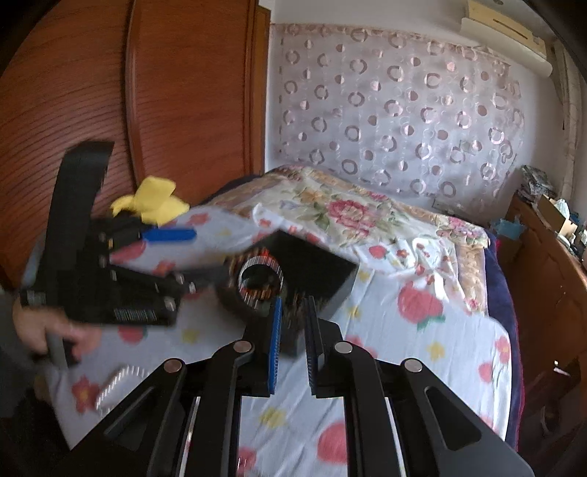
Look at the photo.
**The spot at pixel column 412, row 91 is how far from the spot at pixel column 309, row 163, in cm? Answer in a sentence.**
Between the spot at pixel column 309, row 163 and the spot at pixel column 412, row 91, the distance is 122.1 cm.

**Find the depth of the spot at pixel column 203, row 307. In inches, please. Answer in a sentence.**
The spot at pixel column 203, row 307 lies at roughly 10.8 in from the camera.

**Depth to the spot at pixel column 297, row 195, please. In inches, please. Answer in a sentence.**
The range from the camera to the spot at pixel column 297, row 195 is 45.4 in.

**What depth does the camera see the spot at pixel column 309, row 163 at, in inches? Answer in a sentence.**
Along the camera's viewing axis, the spot at pixel column 309, row 163 is 84.0 in out.

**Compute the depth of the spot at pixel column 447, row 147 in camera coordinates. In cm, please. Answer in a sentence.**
The spot at pixel column 447, row 147 is at a depth of 140.9 cm.

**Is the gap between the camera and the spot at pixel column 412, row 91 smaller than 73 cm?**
No.

